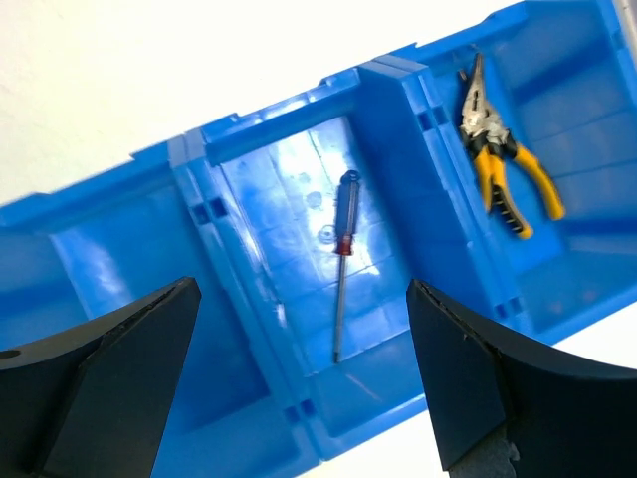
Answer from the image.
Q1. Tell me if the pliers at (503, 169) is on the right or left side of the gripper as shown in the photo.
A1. right

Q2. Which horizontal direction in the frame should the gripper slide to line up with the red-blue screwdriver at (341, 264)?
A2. right

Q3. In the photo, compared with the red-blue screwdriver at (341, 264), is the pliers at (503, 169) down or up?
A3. up

